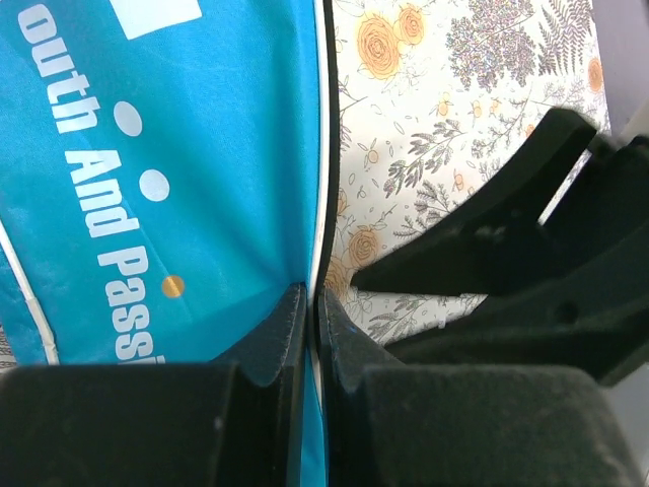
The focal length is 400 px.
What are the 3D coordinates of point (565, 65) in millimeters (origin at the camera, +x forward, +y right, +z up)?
(435, 276, 201)

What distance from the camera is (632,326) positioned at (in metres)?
0.126

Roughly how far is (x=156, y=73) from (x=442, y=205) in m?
0.253

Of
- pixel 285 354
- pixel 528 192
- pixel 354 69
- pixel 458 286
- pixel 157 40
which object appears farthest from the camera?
pixel 354 69

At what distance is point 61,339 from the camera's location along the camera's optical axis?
0.151m

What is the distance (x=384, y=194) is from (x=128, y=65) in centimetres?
19.6

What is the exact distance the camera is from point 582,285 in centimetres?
12.8

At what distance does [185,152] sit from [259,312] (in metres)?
0.061

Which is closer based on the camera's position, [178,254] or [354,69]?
[178,254]

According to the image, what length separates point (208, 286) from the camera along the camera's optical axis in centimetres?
14.3

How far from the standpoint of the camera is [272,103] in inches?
5.10

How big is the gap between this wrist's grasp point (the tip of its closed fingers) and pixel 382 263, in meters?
0.060

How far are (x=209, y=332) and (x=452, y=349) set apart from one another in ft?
0.302

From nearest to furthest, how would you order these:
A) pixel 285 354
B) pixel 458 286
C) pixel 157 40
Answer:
pixel 285 354 < pixel 157 40 < pixel 458 286

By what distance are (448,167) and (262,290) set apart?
0.241 metres

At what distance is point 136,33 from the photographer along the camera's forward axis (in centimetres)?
12.5

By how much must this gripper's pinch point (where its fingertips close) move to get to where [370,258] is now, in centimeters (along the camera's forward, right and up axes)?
(13.4, 4.0, 1.0)

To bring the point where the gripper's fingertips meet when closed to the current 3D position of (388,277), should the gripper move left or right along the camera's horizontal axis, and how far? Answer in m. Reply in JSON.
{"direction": "right", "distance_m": 0.038}

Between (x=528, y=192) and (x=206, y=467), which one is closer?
(x=206, y=467)

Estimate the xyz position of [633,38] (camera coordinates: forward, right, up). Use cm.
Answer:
(50.6, 40.6, 26.8)

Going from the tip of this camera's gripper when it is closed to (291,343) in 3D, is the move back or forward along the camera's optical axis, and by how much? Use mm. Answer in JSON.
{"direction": "back", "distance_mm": 56}

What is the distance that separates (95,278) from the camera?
0.145 metres

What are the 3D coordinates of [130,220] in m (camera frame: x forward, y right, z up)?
(0.140, -0.066, 0.009)

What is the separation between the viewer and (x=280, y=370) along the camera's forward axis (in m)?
0.075

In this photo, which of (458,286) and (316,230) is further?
(458,286)

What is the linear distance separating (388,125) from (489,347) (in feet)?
0.620

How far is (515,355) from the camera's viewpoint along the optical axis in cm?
14.8
